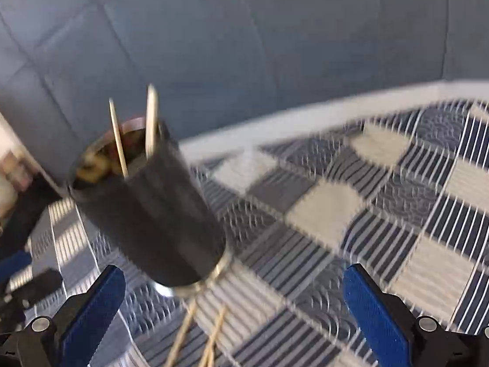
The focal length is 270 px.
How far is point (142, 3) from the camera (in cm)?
31.8
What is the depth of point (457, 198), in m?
0.234
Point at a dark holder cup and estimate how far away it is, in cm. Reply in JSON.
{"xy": [156, 215], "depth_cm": 20.6}
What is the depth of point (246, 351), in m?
0.215
